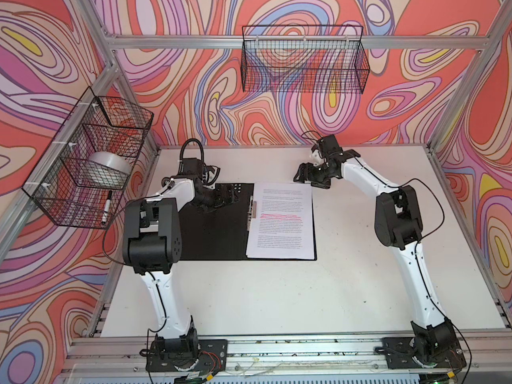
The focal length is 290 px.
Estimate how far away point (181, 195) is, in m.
0.679
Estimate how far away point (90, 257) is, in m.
0.855
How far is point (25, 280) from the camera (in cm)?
63.5
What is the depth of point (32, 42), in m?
0.661
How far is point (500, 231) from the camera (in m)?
0.894
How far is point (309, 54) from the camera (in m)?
0.991
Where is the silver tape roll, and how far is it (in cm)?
(110, 169), 71.3 cm
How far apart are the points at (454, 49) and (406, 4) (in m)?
0.243
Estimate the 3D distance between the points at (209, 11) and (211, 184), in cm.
52.6
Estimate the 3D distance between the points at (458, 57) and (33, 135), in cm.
124.6
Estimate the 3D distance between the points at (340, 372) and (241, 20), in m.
1.017
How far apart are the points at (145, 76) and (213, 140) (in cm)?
35.6
